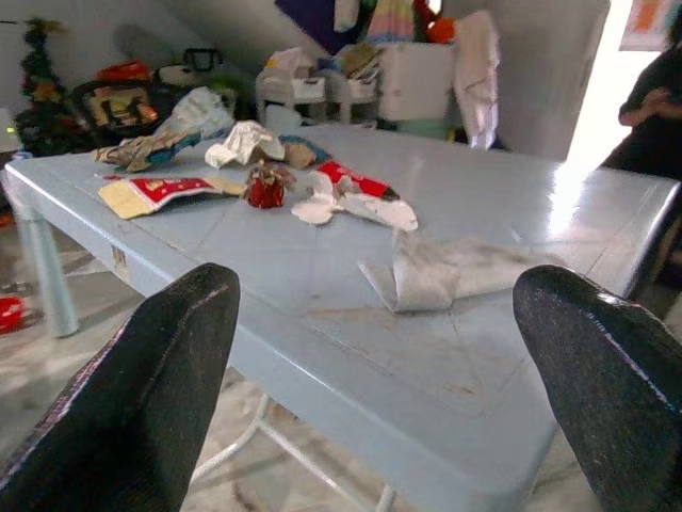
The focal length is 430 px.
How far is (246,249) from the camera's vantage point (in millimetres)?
395

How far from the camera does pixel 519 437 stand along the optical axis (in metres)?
0.209

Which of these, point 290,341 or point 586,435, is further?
point 290,341

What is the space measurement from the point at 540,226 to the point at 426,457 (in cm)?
36.0

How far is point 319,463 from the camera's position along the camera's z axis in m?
1.020

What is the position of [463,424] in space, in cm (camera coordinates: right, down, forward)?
(6.3, 8.7, 21.4)

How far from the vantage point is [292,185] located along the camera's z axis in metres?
0.496

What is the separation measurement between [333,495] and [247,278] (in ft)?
2.616

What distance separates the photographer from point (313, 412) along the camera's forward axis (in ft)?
0.811

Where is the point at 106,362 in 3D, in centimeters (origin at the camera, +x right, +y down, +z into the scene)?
(-3.3, 1.6, 6.2)

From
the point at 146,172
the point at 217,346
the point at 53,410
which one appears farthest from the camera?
the point at 146,172

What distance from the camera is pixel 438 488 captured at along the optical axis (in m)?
0.196

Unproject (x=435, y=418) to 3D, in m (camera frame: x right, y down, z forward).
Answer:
(0.050, 0.086, 0.217)

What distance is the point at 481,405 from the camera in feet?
0.742

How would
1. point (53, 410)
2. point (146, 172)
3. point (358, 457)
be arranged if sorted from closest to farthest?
point (53, 410) < point (358, 457) < point (146, 172)

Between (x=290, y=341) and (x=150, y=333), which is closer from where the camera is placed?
(x=150, y=333)

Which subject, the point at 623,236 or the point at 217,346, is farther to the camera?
the point at 623,236

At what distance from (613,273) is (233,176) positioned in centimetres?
46.9

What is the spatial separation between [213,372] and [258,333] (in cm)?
19.4

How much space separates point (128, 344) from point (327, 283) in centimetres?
27.8

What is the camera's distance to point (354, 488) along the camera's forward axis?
0.960 meters

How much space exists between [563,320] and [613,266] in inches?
14.83

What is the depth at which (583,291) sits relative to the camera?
0.265ft
